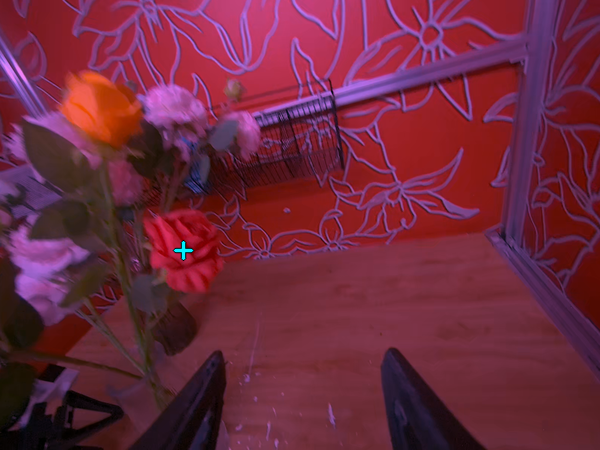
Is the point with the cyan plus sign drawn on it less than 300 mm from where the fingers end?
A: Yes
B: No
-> A
